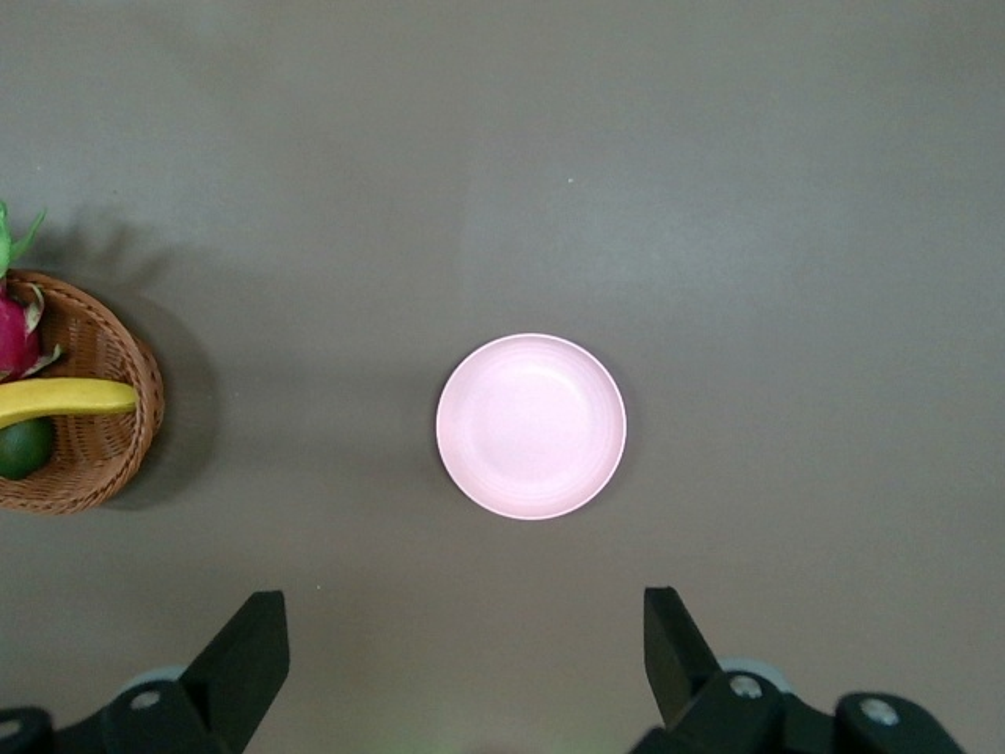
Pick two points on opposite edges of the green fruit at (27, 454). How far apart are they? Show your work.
Actual size ≈ 5.7 cm
Opposite edges: (27, 421), (27, 475)
Apparent size = 475 − 421 = 54 px
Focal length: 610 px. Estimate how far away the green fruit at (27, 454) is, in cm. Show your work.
Distance = focal length × actual size / apparent size = 610 × 5.7 / 54 = 64.4 cm
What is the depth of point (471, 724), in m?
0.704
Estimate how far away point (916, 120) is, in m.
0.592
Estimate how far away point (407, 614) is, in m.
0.689
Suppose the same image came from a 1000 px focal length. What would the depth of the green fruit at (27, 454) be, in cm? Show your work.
Distance = focal length × actual size / apparent size = 1000 × 5.7 / 54 = 105.6 cm
